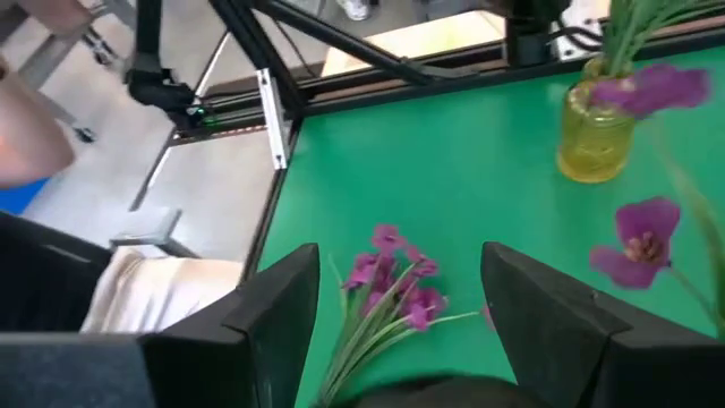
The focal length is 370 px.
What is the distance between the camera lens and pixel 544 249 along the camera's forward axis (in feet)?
1.21

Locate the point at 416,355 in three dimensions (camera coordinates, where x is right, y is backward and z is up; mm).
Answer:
(55, -360, -151)

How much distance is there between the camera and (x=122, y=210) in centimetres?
216.4

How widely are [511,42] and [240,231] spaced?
1493mm

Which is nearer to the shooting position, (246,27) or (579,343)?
(579,343)

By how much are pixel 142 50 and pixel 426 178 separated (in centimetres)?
52.4

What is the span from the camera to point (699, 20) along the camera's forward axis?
16.94 inches

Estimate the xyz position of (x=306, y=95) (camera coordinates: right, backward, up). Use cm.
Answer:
(-9.1, -62.1, 17.8)

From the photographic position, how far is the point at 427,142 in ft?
1.65

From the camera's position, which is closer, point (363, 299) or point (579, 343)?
point (579, 343)

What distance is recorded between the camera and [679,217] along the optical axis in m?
0.34

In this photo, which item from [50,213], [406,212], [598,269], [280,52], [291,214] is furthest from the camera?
[50,213]

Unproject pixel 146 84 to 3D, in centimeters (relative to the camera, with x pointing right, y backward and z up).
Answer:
(-36.5, -62.4, 19.9)

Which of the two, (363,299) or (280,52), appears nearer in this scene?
(363,299)

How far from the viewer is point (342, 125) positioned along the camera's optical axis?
0.59 m

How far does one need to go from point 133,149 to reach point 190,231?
1091mm

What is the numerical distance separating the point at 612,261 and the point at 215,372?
1.263ft

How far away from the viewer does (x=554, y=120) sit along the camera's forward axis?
44.4cm

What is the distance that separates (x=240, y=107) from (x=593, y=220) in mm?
611

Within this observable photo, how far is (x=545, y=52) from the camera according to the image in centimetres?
46.5

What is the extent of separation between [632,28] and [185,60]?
3310 millimetres

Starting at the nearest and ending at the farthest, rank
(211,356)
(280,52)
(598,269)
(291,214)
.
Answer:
(211,356) < (598,269) < (291,214) < (280,52)

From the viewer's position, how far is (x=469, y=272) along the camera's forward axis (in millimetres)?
385
